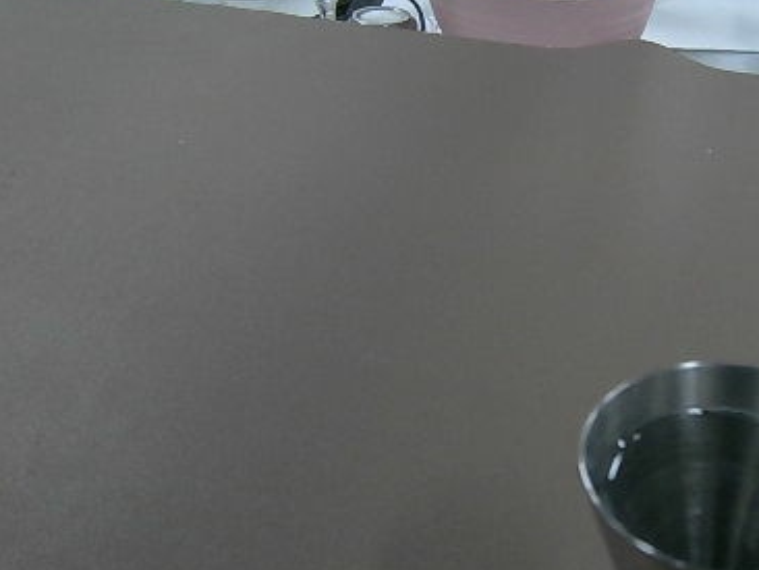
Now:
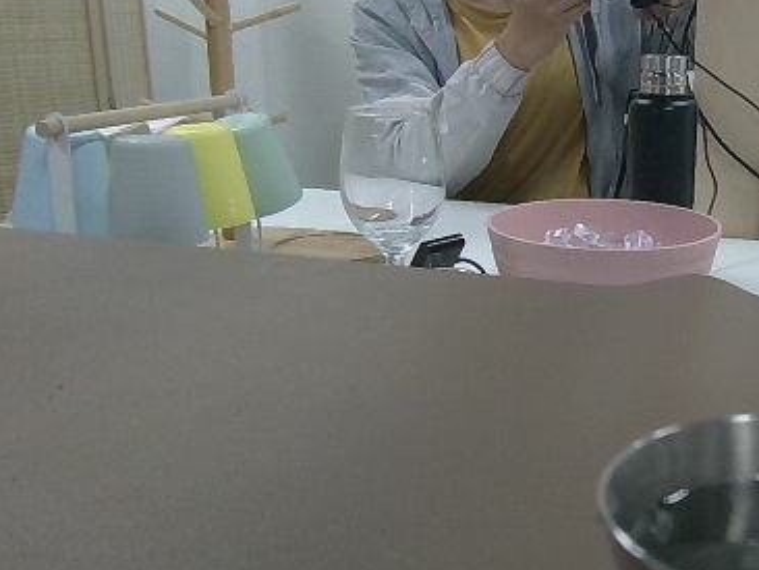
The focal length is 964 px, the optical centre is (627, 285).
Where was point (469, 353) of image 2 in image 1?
[416, 131]
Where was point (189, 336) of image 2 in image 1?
[130, 110]
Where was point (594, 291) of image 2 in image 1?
[535, 54]
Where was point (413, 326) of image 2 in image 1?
[357, 98]
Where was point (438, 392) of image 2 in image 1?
[390, 178]
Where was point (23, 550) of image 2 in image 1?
[23, 356]
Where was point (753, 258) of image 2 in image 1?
out of view
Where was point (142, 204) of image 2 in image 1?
out of view
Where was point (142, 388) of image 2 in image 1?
[95, 174]
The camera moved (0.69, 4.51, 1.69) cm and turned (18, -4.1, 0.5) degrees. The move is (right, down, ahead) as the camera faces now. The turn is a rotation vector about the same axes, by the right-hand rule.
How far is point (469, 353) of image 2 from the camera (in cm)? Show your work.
Match in image 1: (416, 131)
Lens distortion: small
Without the rotation = (416, 131) rotated by (-18, 4.1, -0.5) degrees = (488, 438)
Shift in y = 438 - 353 = 85 px
Pixels from centre = 438 - 285 = 153 px
Depth = (focal length * move down - pixels from centre * move ahead) / shift = (964 * 4.51 - 153 * 1.69) / 85 = (4347.64 - 258.57) / 85 = 4089.07 / 85 = 48.1 cm
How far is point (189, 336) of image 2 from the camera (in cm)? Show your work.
Match in image 1: (130, 110)
Lens distortion: small
Without the rotation = (130, 110) rotated by (-18, 4.1, -0.5) degrees = (217, 420)
Shift in y = 420 - 336 = 84 px
Pixels from centre = 420 - 285 = 135 px
Depth = (focal length * move down - pixels from centre * move ahead) / shift = (964 * 4.51 - 135 * 1.69) / 84 = (4347.64 - 228.15) / 84 = 4119.49 / 84 = 49.0 cm
